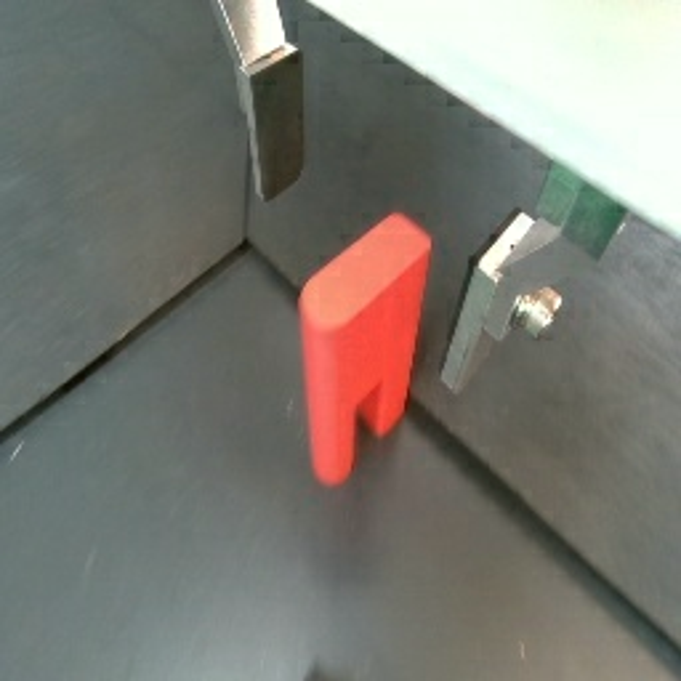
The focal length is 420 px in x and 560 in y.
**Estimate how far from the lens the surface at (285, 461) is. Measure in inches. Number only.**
9.6

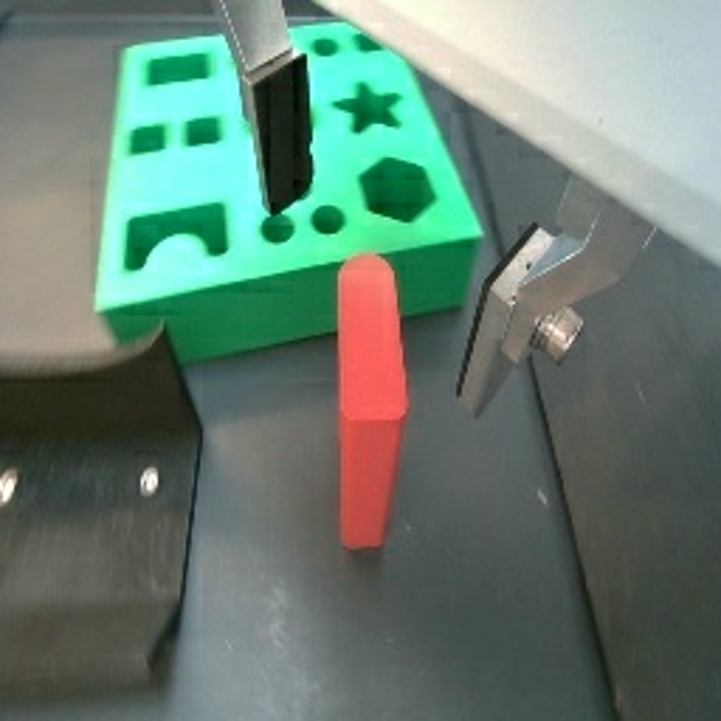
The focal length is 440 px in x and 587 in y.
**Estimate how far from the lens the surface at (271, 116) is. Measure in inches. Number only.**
5.6

